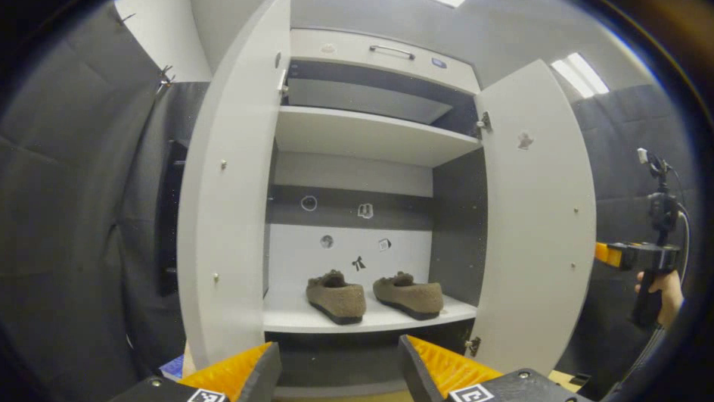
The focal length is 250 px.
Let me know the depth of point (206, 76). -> 193.3 centimeters
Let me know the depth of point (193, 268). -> 12.5 centimeters
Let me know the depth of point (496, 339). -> 38.6 centimeters
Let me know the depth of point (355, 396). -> 35.6 centimeters
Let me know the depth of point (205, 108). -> 14.4 centimeters
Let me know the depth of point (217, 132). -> 15.4 centimeters
